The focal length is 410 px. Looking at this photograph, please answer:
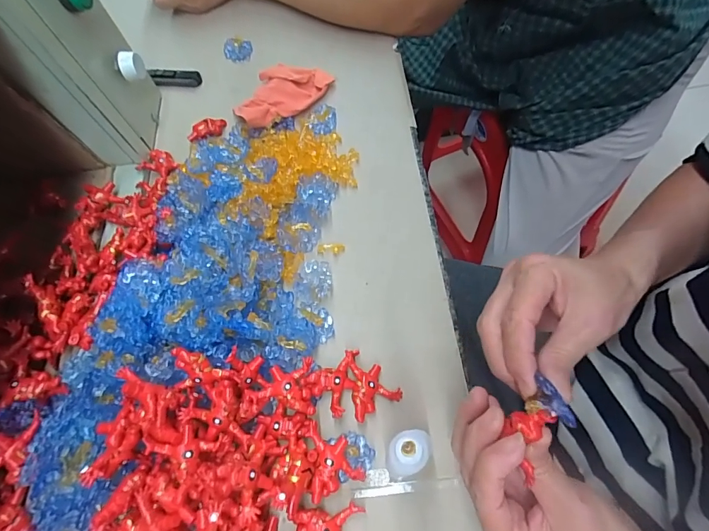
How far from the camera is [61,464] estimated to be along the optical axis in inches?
11.06

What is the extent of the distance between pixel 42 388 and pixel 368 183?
12.15 inches

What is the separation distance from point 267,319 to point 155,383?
0.092 metres

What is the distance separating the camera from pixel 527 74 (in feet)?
1.933

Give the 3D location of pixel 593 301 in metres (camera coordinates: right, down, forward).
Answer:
(0.141, 0.021, 0.240)

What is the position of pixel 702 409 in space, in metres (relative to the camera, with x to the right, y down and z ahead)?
(0.219, 0.091, 0.257)

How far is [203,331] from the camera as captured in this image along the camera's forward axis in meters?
0.299

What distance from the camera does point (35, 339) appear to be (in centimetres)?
31.8

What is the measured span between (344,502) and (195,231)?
0.239 meters

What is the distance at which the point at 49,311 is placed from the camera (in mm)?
315

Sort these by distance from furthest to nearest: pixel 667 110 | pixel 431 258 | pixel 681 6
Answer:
pixel 667 110
pixel 681 6
pixel 431 258

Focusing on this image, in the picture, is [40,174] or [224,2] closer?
[40,174]

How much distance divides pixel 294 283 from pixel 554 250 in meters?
0.445

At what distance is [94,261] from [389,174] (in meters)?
0.272

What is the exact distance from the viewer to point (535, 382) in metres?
0.220

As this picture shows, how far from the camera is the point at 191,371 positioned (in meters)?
0.277

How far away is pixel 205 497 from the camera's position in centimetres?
25.7

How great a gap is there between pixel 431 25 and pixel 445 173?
748mm

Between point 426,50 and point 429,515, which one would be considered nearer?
point 429,515

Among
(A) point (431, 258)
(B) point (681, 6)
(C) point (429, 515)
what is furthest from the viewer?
(B) point (681, 6)

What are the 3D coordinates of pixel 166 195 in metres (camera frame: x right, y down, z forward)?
(-0.179, -0.067, 0.387)

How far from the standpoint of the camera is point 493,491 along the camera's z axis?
0.685 ft

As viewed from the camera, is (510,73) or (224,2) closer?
(224,2)
